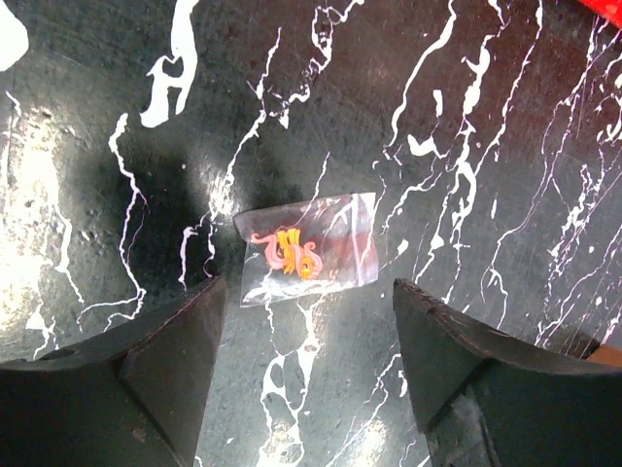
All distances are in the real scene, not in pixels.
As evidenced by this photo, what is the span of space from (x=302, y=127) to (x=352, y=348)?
110mm

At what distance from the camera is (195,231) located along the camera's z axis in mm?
143

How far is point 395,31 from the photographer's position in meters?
0.152

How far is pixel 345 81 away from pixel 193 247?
88mm

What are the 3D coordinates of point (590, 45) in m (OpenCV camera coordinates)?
(0.146, -0.100, 0.196)

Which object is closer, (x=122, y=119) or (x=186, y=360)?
(x=186, y=360)

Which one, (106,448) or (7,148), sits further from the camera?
(7,148)

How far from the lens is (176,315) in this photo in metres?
0.098

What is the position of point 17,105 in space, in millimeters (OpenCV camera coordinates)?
(-88, -39, 111)

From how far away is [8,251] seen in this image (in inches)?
4.75

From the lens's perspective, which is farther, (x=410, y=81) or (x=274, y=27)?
(x=410, y=81)

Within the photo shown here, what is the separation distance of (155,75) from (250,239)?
66 mm

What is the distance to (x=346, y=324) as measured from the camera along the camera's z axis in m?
0.184

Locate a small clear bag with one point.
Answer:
(309, 251)

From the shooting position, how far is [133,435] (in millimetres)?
73

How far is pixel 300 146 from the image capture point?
150 mm

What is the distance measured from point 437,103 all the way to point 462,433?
0.138 metres

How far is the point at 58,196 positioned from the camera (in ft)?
0.400
